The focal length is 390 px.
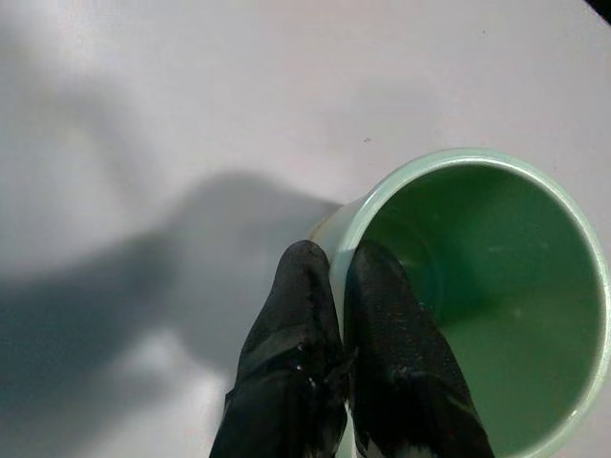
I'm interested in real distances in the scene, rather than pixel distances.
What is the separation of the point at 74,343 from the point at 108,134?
7.6 cm

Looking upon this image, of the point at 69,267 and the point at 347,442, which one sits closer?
the point at 347,442

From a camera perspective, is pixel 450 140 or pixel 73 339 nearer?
pixel 73 339

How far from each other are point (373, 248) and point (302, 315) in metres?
0.028

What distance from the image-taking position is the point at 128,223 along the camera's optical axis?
0.465ft

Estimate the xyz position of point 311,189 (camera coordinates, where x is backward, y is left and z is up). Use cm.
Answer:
(-17.5, -0.3, 1.7)

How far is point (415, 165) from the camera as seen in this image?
96 mm

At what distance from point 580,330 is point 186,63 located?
16.8 cm

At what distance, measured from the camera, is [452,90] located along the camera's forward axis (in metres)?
0.221

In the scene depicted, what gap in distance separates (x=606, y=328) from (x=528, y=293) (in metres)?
0.024

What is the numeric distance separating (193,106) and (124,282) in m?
0.075

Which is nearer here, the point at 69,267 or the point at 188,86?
the point at 69,267

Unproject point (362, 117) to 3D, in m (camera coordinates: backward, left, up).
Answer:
(-0.191, -0.028, 0.055)

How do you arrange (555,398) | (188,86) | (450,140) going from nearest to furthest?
1. (555,398)
2. (188,86)
3. (450,140)

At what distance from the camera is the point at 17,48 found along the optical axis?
136 mm

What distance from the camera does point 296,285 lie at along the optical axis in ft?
0.239

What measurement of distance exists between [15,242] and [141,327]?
0.050 metres

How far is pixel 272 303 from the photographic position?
0.232 feet

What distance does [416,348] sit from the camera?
0.061 m

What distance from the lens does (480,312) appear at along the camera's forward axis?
0.150 metres

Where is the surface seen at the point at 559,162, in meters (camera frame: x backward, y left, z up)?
(-0.251, -0.167, 0.043)

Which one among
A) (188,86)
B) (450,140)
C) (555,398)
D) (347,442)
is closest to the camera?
(347,442)

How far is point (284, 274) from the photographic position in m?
0.078
